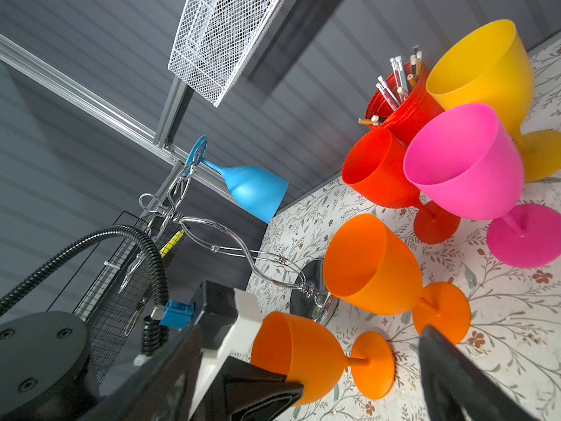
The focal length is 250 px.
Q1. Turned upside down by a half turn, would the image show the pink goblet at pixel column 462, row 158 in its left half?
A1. yes

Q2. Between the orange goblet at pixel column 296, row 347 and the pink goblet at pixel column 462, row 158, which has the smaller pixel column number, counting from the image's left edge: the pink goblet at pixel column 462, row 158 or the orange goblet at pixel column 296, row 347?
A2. the orange goblet

